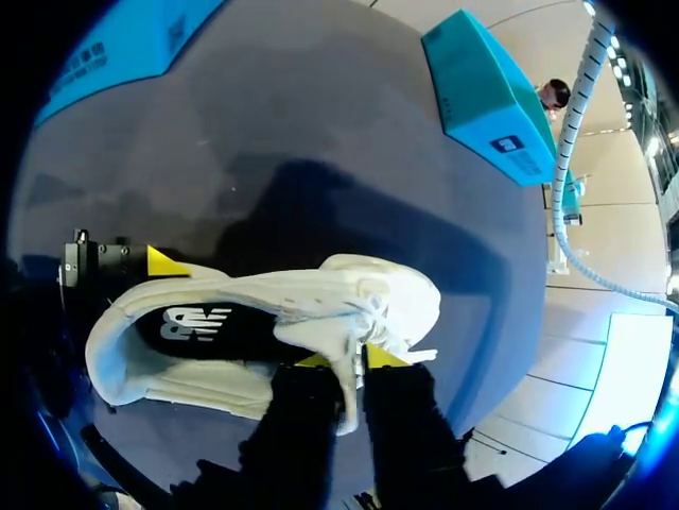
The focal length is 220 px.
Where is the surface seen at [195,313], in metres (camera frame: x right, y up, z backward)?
(-0.111, -0.037, -0.124)

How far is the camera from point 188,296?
110 millimetres

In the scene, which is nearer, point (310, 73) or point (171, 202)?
point (171, 202)

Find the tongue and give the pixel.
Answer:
(348, 352)

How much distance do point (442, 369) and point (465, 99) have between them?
43.1cm

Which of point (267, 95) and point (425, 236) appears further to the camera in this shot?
point (425, 236)

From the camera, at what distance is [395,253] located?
0.832 feet

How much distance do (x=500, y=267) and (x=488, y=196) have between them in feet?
0.477

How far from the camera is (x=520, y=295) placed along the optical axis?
459mm

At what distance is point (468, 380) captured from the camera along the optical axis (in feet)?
1.160

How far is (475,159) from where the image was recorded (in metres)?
0.345

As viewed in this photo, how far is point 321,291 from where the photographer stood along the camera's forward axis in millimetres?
119

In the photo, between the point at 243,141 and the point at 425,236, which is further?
the point at 425,236

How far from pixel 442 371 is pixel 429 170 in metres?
0.307

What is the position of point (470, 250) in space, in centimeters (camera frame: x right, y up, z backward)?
(18.9, 1.8, -32.9)

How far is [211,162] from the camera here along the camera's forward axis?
0.157 meters

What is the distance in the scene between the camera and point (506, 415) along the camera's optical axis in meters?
1.369

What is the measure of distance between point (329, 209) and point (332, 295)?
0.118m
